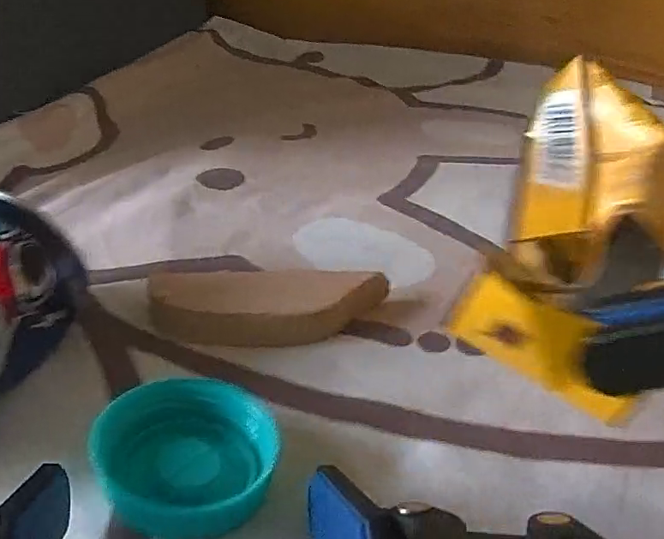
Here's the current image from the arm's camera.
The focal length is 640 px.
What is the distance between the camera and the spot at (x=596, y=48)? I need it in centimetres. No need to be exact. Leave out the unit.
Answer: 45
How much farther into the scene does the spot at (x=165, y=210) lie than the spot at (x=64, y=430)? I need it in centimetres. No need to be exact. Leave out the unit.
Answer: 12
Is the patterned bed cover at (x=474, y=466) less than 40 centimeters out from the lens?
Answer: Yep
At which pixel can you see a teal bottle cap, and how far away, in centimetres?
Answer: (x=182, y=457), 16 centimeters
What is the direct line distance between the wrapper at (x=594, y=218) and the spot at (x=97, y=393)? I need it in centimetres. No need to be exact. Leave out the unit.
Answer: 15
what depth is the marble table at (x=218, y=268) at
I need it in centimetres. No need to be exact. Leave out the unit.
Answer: Not visible
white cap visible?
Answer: Nope
